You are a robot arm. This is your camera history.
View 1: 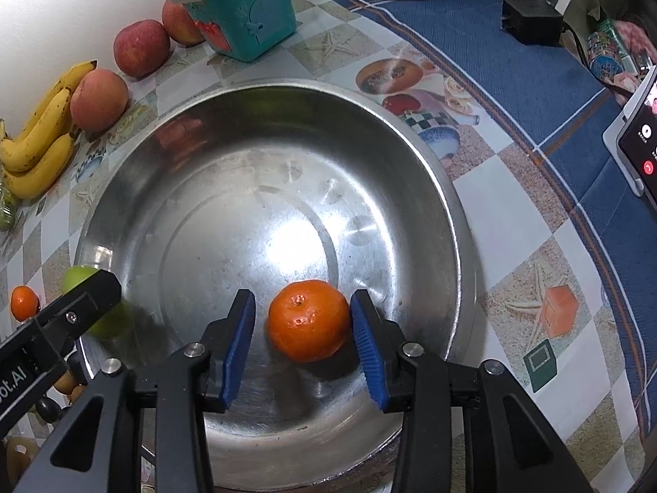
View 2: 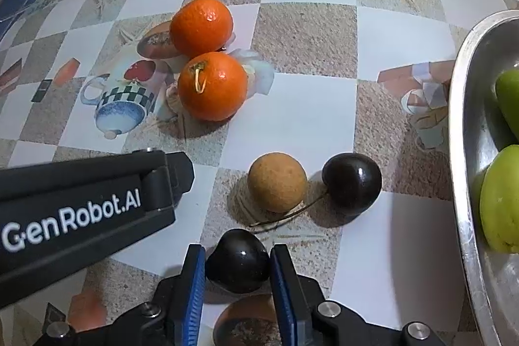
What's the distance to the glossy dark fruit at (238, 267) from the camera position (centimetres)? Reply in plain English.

I'd estimate 11.5 cm.

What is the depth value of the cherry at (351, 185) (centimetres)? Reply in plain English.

Estimated at 11.8 cm.

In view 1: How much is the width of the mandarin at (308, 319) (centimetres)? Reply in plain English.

Close to 3.6 cm.

